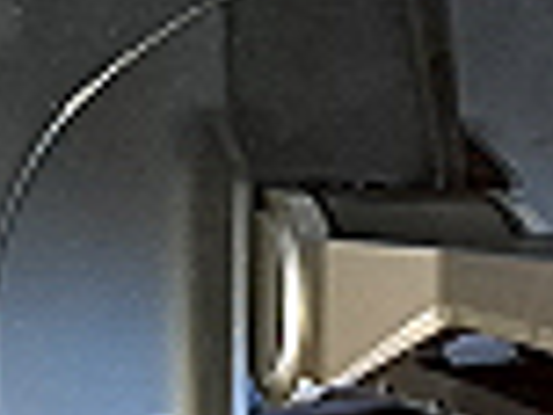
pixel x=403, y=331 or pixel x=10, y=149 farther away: pixel x=10, y=149
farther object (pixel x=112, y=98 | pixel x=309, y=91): pixel x=309, y=91
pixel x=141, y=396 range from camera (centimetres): 38.8
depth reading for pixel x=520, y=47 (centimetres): 53.7
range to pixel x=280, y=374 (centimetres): 36.0
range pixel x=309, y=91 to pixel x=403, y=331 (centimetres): 24.8
